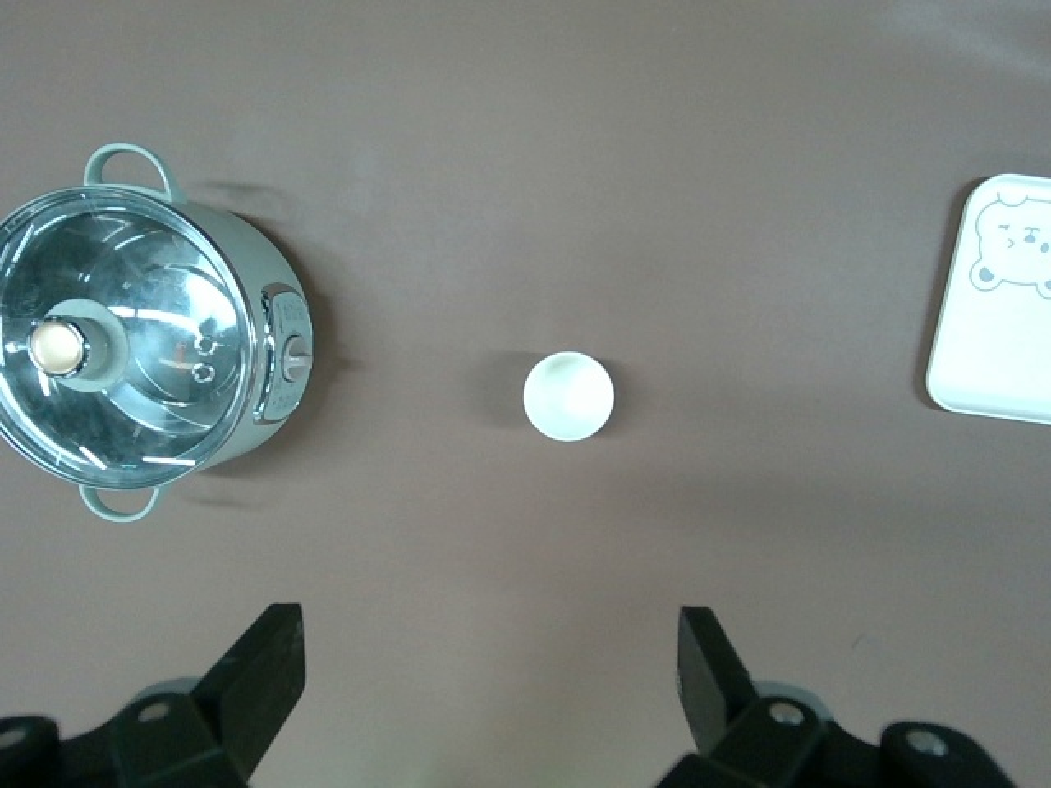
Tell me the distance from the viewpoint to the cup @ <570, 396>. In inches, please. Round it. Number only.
22
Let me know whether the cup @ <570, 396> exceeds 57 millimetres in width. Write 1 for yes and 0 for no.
1
